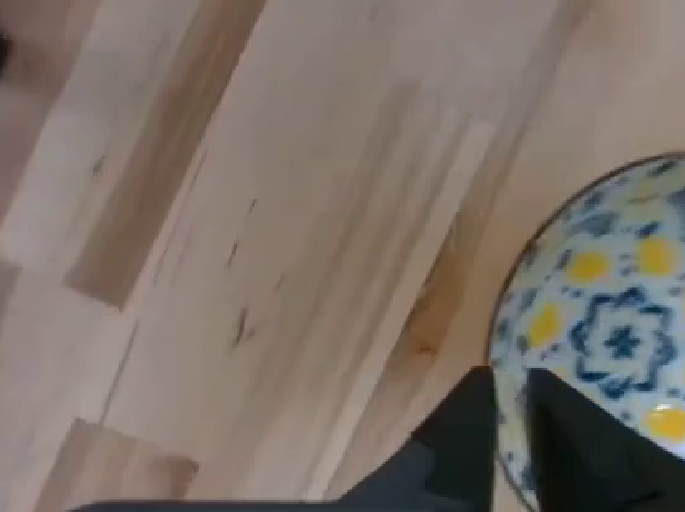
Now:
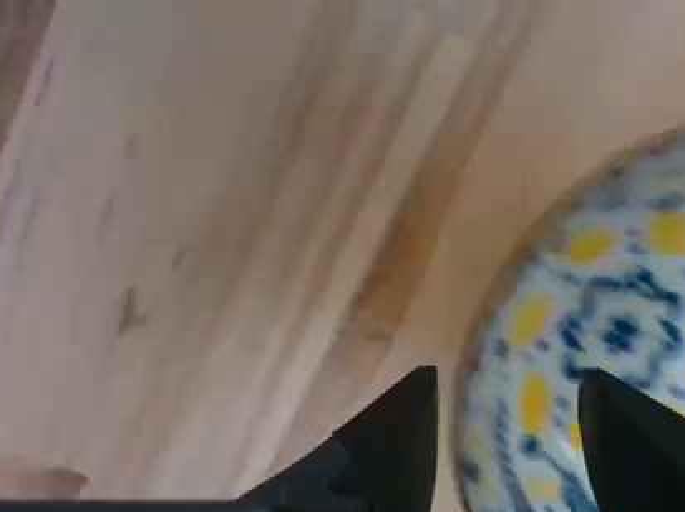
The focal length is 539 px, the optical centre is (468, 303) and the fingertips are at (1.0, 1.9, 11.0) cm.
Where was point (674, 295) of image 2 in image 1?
[663, 309]
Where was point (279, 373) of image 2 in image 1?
[350, 379]
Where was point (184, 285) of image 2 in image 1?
[282, 305]
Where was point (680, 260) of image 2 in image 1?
[666, 280]
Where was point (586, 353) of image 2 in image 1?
[594, 359]
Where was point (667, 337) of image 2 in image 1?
[661, 345]
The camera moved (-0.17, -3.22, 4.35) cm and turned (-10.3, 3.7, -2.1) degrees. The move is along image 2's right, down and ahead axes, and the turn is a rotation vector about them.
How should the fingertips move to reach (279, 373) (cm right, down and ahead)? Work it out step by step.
Same point in image 1: (350, 379)
Lens distortion: small
Corrected for the turn = (350, 379) rotated by (10.3, -3.7, 2.1) degrees = (313, 277)
Shift in y = 277 − 373 = -96 px
Pixels from centre = 277 − 303 = -26 px
Depth = (focal length × move down − pixels from centre × move ahead) / shift = (539 × (-3.22) − (-26) × 4.35) / (-96) = (-1735.58 − (-113.1)) / (-96) = -1622.48 / (-96) = 16.9 cm
Right of the camera = (x − centre x) × depth / focal length = (279 − 468) × 16.9 / 539 = -5.9 cm
Down from the camera = (y − centre y) × depth / focal length = (373 − 303) × 16.9 / 539 = 2.2 cm
Offset = (right, down, depth) − fingertips = (-5.9, 2.2, 16.9) − (1.0, 1.9, 11.0) = (-6.9, 0.3, 5.9) cm
Between the fingers? no
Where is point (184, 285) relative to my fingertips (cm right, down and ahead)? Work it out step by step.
Same point in image 1: (282, 305)
Lens distortion: small
Corrected for the turn = (282, 305) rotated by (10.3, -3.7, 2.1) degrees = (240, 198)
Shift in y = 198 − 285 = -87 px
Pixels from centre = 198 − 303 = -105 px
Depth = (focal length × move down − pixels from centre × move ahead) / shift = (539 × (-3.22) − (-105) × 4.35) / (-87) = (-1735.58 − (-456.75)) / (-87) = -1278.83 / (-87) = 14.7 cm
Right of the camera = (x − centre x) × depth / focal length = (184 − 468) × 14.7 / 539 = -7.7 cm
Down from the camera = (y − centre y) × depth / focal length = (285 − 303) × 14.7 / 539 = -0.5 cm
Offset = (right, down, depth) − fingertips = (-7.7, -0.5, 14.7) − (1.0, 1.9, 11.0) = (-8.7, -2.4, 3.7) cm
Between the fingers? no
